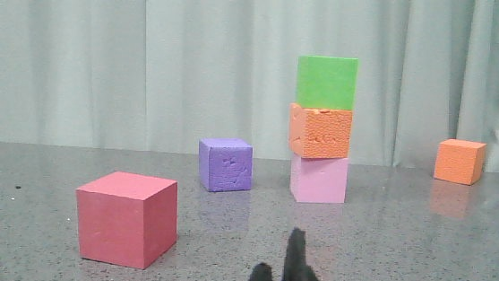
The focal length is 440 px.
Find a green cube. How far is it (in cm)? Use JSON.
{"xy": [325, 78], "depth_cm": 51.5}
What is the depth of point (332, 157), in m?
0.543
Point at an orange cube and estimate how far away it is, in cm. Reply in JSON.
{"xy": [460, 157], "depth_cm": 69.9}
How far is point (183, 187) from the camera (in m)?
0.591
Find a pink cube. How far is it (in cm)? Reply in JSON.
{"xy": [126, 210], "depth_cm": 35.0}
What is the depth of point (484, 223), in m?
0.530
